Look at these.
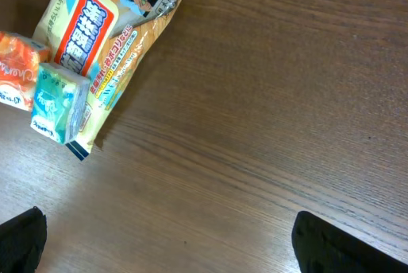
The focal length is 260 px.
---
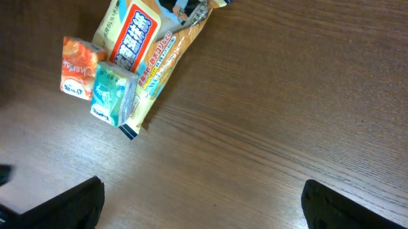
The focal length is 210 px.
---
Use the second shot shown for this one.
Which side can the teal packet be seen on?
Left
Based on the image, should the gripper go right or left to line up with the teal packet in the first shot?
Left
